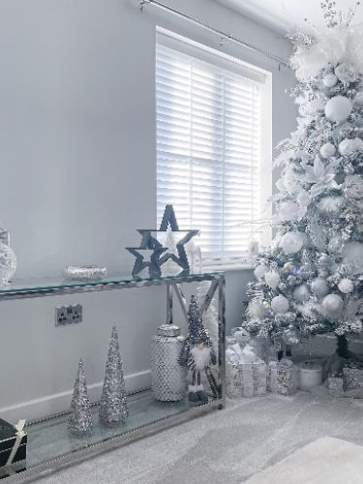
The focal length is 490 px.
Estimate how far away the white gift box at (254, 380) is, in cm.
301.8
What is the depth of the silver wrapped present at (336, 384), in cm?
307.4
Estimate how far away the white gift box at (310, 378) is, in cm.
320.5
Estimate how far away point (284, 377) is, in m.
3.078
